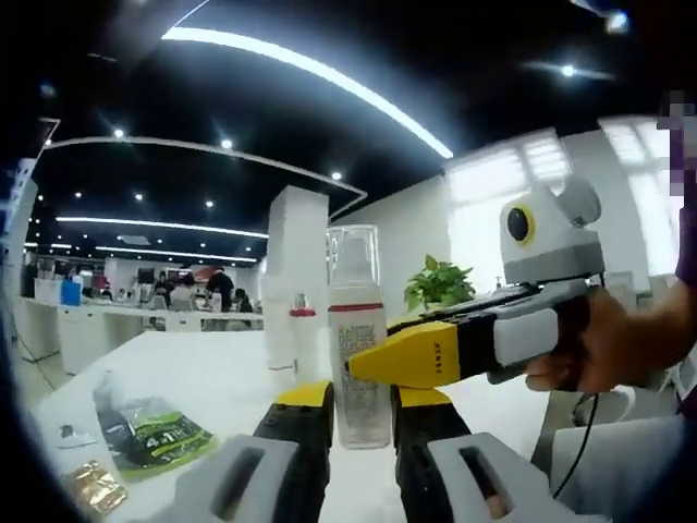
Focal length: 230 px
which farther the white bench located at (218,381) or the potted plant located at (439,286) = The potted plant
